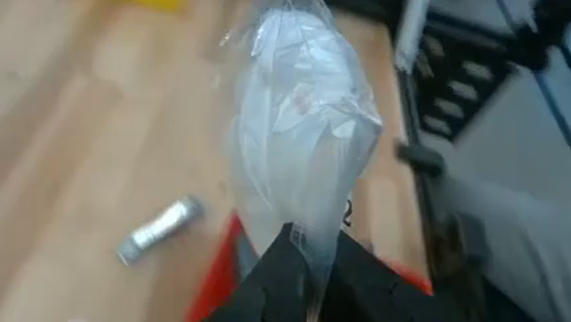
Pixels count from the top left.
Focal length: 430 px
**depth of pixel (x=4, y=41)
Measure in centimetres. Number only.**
42.9

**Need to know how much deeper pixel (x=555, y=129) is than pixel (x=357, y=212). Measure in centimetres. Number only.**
192.6

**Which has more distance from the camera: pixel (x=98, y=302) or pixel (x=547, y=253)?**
pixel (x=547, y=253)

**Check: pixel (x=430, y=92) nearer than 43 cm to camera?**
no

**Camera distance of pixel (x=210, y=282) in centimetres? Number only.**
27.1

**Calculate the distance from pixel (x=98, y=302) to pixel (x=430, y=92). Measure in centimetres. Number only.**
63.6

